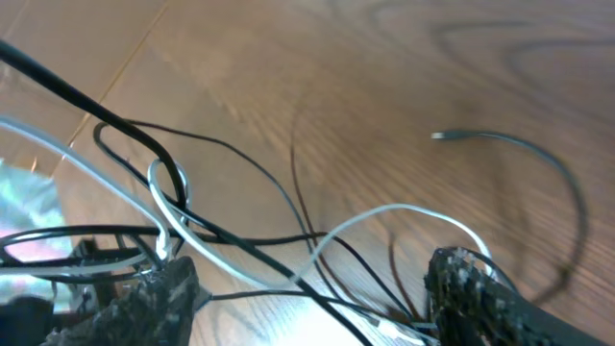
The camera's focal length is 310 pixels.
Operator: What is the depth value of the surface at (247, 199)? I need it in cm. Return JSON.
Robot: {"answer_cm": 46.1}
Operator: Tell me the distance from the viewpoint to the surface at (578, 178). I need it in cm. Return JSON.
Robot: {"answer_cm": 27.3}
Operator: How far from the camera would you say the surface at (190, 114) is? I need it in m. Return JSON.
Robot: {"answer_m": 0.603}
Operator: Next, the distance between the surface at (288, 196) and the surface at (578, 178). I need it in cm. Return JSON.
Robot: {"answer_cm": 30.5}
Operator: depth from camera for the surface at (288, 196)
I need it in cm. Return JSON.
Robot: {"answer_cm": 42.5}
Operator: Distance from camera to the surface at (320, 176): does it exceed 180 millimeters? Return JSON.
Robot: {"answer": true}
